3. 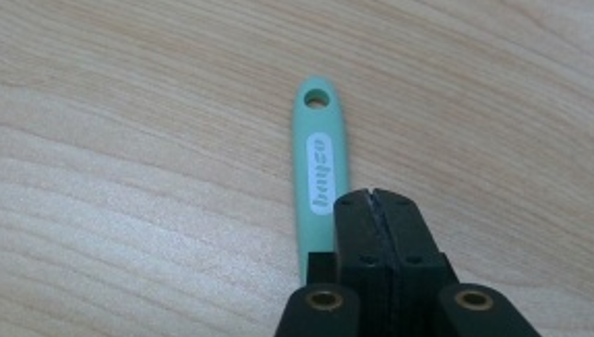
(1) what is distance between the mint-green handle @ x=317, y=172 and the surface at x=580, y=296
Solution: 77 mm
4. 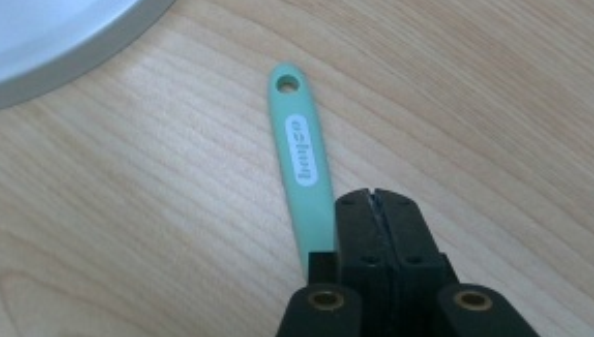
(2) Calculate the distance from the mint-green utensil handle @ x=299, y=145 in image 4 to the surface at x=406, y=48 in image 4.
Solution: 56 mm
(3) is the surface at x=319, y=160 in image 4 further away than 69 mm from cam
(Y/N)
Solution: Y
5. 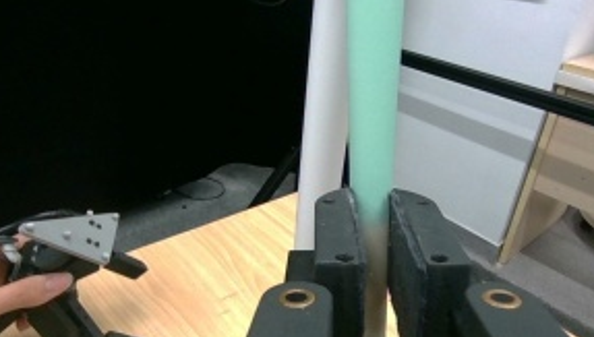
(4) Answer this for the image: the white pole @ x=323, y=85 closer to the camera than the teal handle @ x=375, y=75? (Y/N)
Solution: N
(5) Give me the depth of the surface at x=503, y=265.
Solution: 1632 mm
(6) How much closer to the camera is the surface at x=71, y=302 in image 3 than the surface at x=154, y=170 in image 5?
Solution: 1614 mm
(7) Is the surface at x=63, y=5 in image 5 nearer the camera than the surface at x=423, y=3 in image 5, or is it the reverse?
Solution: The surface at x=63, y=5 in image 5
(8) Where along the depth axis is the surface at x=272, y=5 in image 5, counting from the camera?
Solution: 1757 mm
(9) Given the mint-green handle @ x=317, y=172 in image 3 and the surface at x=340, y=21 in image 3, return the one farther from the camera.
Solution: The surface at x=340, y=21 in image 3
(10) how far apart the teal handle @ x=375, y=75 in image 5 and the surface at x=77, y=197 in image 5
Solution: 1676 mm
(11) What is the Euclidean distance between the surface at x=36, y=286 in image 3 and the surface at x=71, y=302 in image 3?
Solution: 11 mm
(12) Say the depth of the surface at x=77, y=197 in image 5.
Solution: 1579 mm
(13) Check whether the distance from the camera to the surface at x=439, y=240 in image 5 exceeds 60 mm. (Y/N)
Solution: Y
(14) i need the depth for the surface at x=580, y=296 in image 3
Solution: 111 mm
